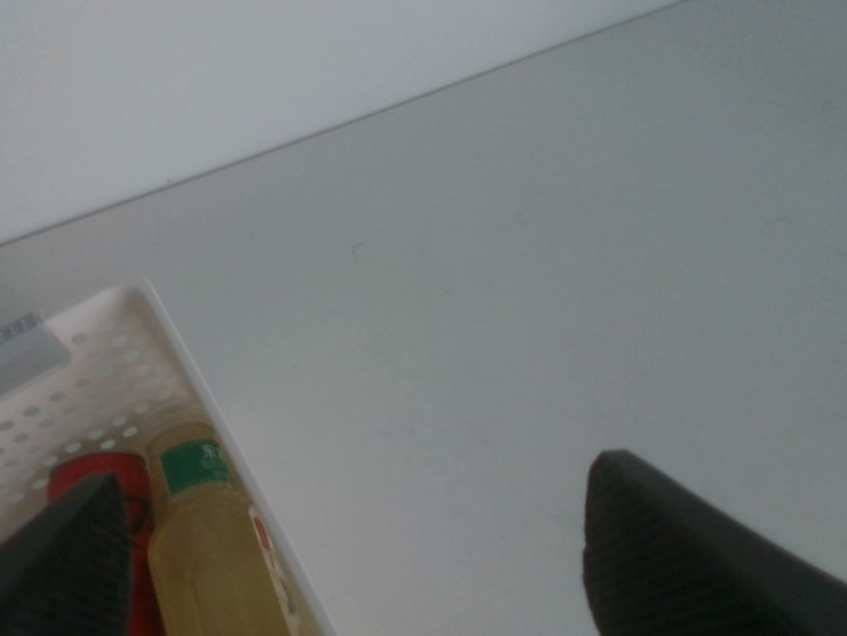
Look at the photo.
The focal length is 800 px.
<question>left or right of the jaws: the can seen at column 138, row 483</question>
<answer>left</answer>
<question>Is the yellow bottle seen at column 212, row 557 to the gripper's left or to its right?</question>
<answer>left</answer>
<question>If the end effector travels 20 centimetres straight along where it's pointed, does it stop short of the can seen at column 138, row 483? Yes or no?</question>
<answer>yes</answer>
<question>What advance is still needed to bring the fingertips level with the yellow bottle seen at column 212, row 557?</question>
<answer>approximately 226 millimetres</answer>
